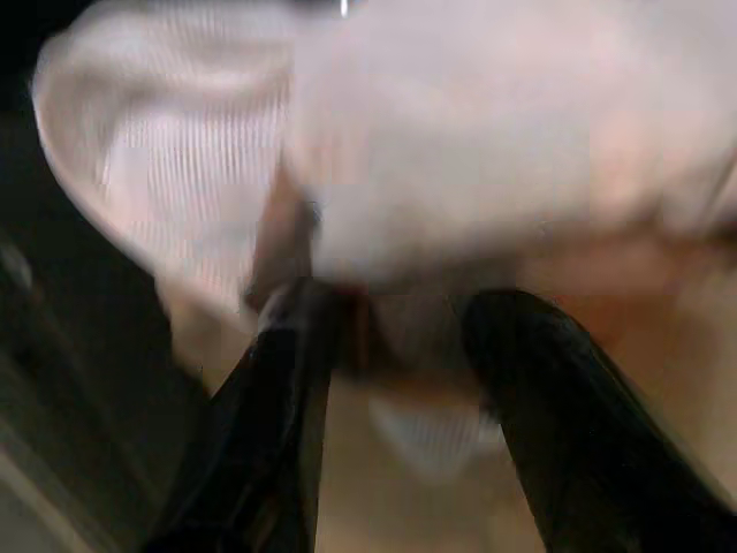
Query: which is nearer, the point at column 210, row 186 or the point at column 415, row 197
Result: point at column 415, row 197
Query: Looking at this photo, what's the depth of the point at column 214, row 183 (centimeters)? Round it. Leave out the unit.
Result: 11
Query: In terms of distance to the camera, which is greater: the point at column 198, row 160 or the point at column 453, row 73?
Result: point at column 198, row 160
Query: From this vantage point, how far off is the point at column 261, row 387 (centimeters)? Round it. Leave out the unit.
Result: 6
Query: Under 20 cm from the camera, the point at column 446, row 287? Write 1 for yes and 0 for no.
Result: 1
